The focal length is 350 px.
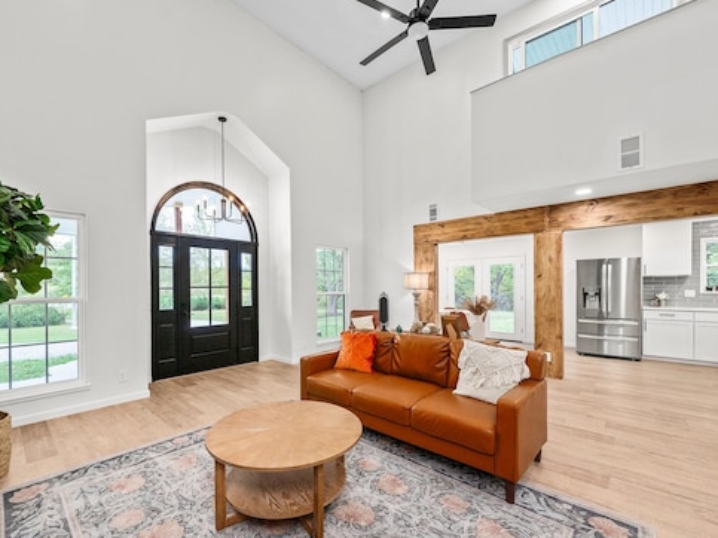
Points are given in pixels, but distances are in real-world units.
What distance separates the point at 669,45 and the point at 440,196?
3.22 meters

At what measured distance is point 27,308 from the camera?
3274 millimetres

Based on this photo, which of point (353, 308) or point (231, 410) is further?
point (353, 308)

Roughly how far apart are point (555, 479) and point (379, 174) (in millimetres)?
5915

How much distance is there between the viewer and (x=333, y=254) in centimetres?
696

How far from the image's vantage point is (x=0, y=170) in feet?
10.3

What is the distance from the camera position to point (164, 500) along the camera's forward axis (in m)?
2.03

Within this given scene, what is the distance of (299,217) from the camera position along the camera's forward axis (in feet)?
19.9

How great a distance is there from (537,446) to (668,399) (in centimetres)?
280

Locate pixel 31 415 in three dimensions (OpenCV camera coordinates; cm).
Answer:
(-321, 144, 315)

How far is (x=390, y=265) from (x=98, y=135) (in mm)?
4925

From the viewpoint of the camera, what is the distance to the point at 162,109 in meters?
4.36

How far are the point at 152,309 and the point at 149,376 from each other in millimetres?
964

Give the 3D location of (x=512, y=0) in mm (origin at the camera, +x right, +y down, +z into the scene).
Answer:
(2247, -3962, 5535)

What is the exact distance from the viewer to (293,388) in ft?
14.5

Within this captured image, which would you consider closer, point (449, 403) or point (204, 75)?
point (449, 403)

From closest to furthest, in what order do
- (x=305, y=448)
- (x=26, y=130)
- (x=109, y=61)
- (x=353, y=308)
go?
(x=305, y=448), (x=26, y=130), (x=109, y=61), (x=353, y=308)

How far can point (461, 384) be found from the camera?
108 inches

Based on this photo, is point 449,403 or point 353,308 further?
point 353,308

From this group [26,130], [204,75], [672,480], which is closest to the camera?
[672,480]

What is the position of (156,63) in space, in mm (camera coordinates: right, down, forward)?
(-2532, -2538, 4338)

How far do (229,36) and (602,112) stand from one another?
4.96 m

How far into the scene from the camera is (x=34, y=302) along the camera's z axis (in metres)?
3.30
